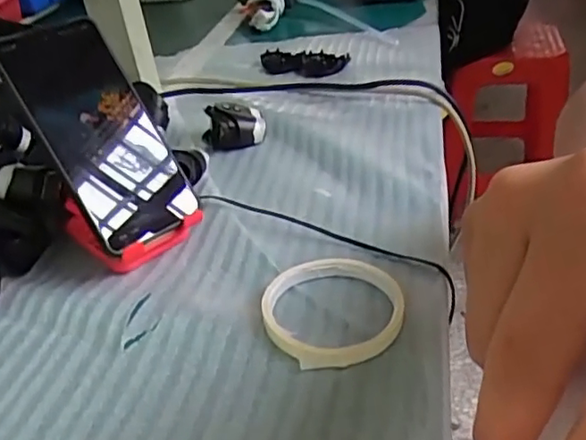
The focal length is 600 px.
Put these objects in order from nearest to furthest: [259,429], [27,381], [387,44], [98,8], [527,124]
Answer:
[259,429] < [27,381] < [98,8] < [387,44] < [527,124]

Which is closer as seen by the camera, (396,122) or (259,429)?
(259,429)

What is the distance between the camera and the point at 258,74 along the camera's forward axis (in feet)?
2.429

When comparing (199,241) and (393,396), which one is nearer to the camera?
(393,396)

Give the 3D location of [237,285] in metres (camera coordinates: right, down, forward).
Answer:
(-0.038, 0.044, 0.404)

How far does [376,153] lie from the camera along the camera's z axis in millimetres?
538

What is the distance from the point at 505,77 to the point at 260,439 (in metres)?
1.377

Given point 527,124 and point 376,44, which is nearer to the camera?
point 376,44

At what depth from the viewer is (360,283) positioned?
0.398m

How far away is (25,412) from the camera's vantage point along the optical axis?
333 millimetres

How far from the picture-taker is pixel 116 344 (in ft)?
1.193

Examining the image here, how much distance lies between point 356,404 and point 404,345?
0.052m

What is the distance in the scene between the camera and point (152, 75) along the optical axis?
654 millimetres

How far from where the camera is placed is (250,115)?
1.890ft

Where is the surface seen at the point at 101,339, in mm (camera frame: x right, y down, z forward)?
(-118, 74, 369)

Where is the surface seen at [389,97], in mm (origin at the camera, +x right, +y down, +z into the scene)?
(103, -129, 633)

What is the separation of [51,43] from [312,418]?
1.006 ft

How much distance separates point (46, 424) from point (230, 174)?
271 mm

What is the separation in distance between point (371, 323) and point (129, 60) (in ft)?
1.356

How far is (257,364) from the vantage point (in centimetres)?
34.5

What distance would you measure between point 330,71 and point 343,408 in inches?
18.67

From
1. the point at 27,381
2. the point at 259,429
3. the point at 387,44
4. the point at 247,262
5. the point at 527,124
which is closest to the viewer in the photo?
the point at 259,429

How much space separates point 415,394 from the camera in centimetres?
32.2
